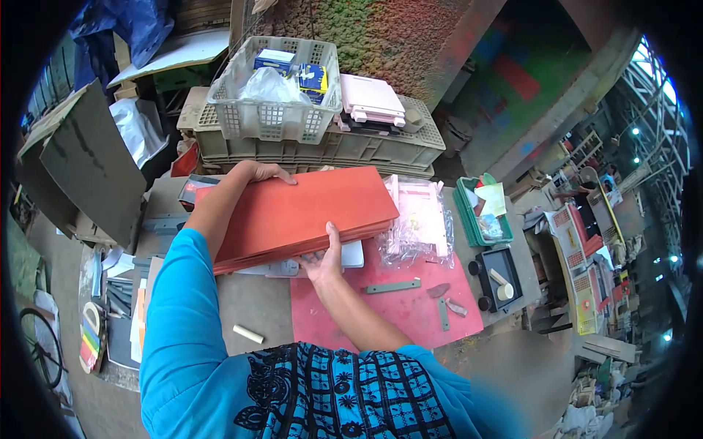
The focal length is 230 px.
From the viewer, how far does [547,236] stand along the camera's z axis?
1.503 meters

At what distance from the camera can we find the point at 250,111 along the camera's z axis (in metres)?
0.483

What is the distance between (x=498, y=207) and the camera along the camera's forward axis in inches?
30.61

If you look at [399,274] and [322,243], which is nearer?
[322,243]

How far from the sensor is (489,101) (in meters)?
1.575

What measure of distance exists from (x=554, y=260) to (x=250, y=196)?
2418 millimetres

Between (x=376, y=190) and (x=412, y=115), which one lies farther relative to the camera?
(x=412, y=115)

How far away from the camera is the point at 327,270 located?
0.391 metres

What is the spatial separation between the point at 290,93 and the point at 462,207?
73.1 centimetres

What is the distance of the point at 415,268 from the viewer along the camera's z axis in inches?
26.80

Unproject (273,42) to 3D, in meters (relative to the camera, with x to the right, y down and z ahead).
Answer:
(-0.311, -0.700, 0.610)

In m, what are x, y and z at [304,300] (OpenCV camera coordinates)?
(-0.131, 0.200, 0.558)

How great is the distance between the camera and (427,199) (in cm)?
72.3

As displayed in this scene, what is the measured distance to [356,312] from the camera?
0.355 meters

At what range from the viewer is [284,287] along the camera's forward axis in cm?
56.6

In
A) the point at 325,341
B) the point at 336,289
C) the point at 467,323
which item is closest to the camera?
the point at 336,289

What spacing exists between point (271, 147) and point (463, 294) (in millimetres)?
853

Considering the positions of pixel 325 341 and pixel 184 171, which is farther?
pixel 184 171

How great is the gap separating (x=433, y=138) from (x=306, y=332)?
2.817 feet

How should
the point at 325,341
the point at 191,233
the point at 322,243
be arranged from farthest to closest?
1. the point at 325,341
2. the point at 322,243
3. the point at 191,233

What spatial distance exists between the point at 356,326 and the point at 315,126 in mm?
504

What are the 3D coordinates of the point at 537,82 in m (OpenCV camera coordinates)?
(1.571, -1.224, 1.144)

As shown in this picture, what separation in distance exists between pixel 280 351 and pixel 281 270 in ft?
0.818
